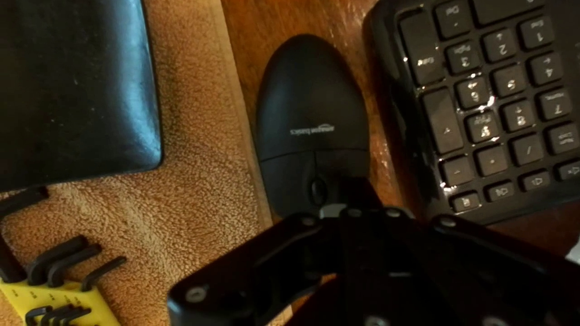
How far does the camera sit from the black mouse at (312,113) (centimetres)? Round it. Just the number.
17

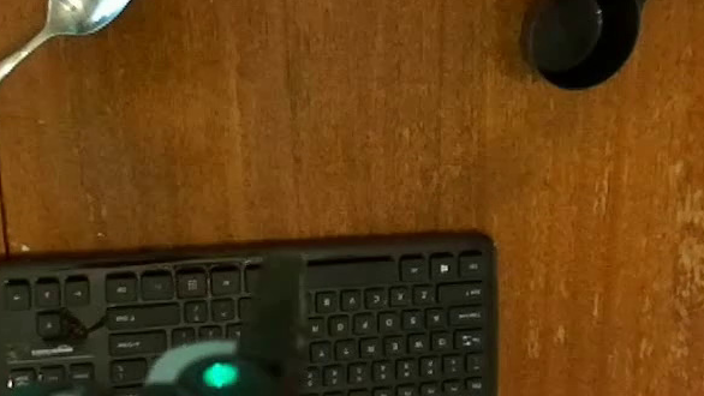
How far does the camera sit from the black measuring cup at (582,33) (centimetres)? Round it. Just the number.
67

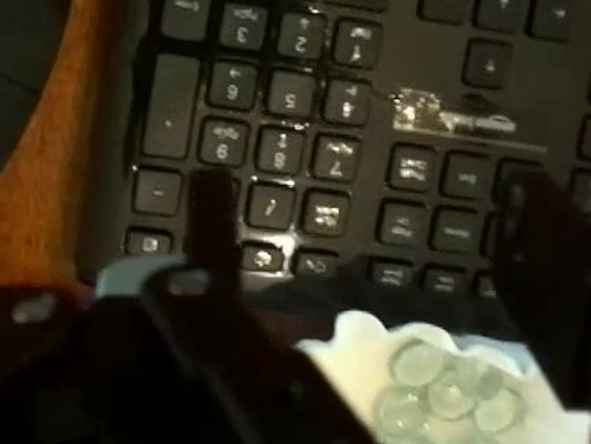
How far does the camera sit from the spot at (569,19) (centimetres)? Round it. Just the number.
34

